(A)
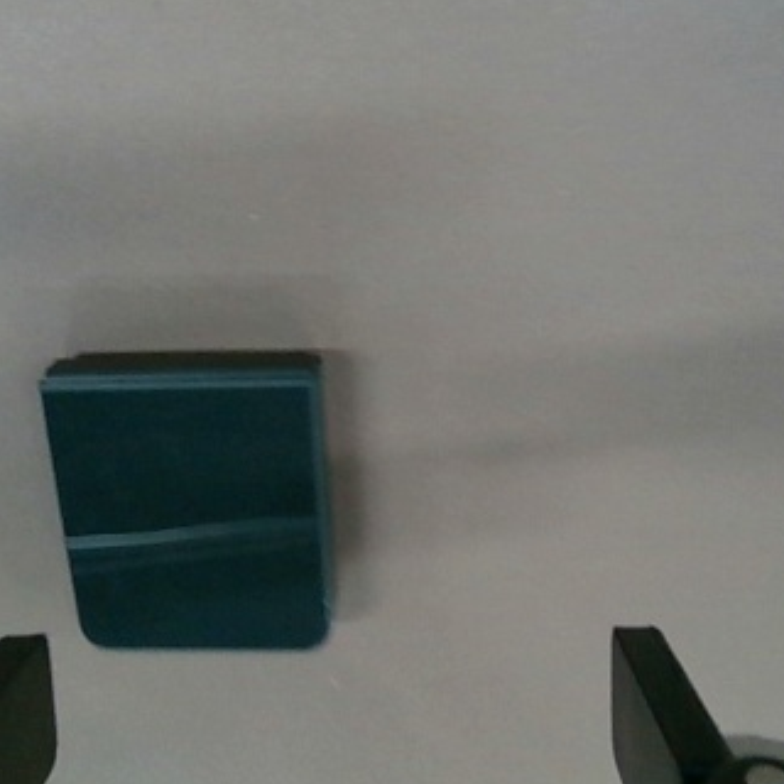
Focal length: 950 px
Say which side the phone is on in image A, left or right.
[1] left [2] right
1
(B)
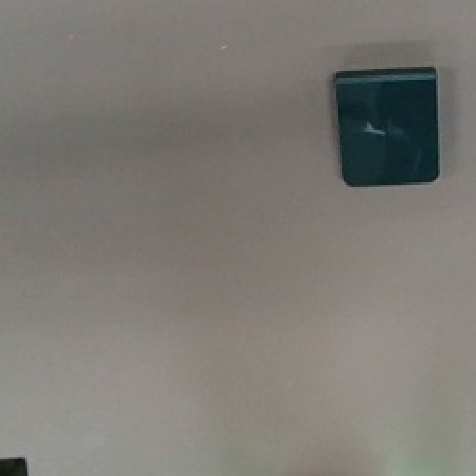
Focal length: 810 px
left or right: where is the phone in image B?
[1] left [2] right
2
